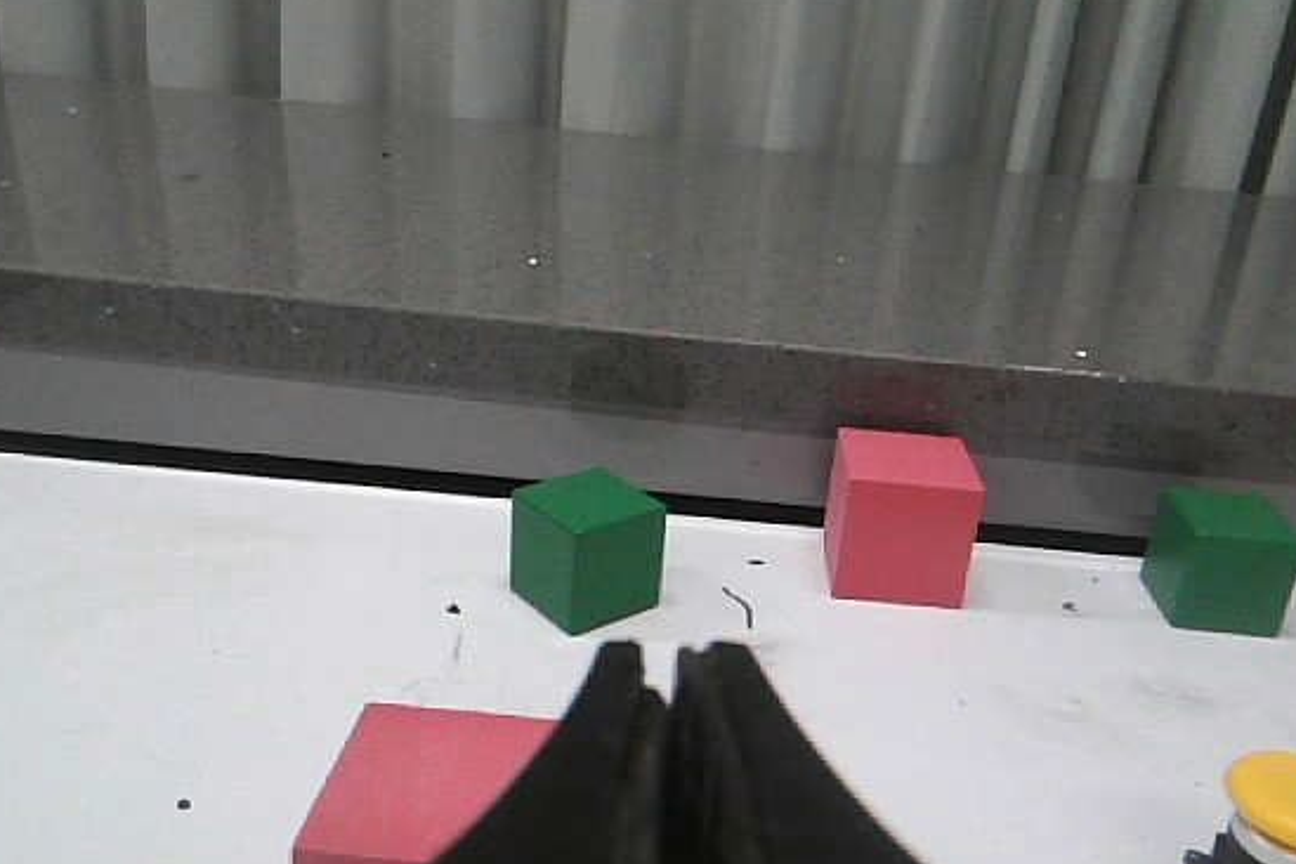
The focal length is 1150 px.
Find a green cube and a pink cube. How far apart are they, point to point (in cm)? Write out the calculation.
Green cube: at (586, 532), depth: about 46.3 cm
Pink cube: at (907, 492), depth: about 50.4 cm
Gap across the image: about 13.7 cm
Depth gap = 50.4 - 46.3 = 4.1 cm
Distance = sqrt(gap across the image^2 + depth gap^2) = sqrt(13.7^2 + 4.1^2) = 14.3 cm
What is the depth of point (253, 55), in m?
1.17
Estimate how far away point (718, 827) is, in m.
0.09
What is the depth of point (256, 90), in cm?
117.5
